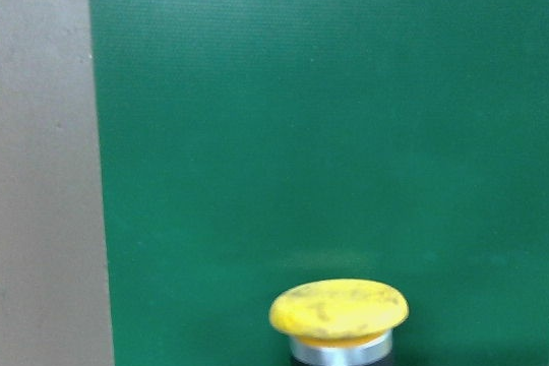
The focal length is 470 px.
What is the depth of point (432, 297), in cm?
15.6
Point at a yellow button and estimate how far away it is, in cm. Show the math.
Location: (332, 310)
Endpoints: (270, 311), (408, 311)
Size in pixels = 408 - 270 = 138 px
Physical size ~ 4.1 cm
Depth = focal length * physical size / size in pixels = 470 * 4.1 / 138 = 14.0 cm
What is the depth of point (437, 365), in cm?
16.1
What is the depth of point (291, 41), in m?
0.140
